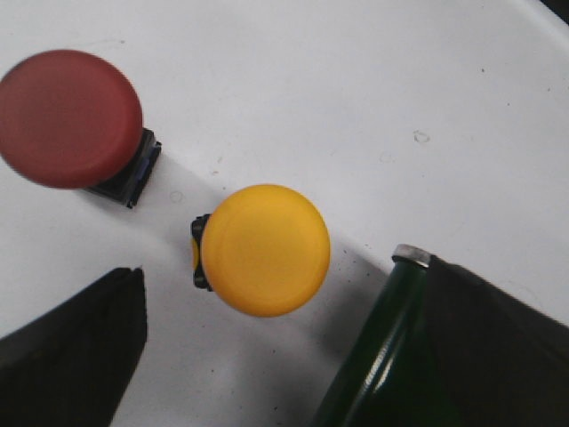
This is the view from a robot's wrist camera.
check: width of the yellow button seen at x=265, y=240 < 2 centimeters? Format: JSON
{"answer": false}
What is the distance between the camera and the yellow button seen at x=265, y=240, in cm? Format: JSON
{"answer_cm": 12.7}
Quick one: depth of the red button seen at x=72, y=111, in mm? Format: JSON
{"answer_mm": 119}
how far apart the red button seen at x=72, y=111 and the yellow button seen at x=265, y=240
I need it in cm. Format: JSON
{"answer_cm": 6.3}
